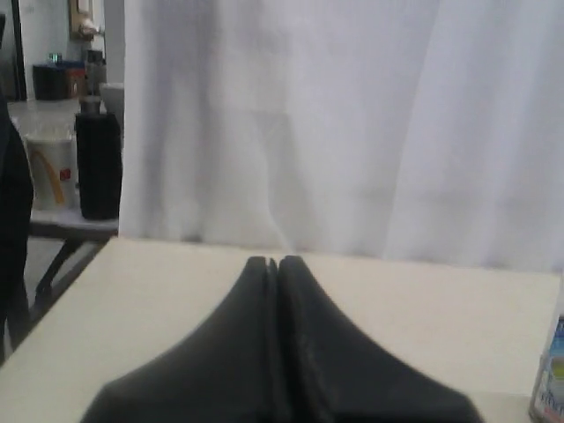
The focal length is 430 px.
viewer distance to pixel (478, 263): 28.6 inches
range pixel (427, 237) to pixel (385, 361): 26.7 inches
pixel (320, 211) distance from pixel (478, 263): 11.1 inches
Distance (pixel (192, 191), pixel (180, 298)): 7.2 inches
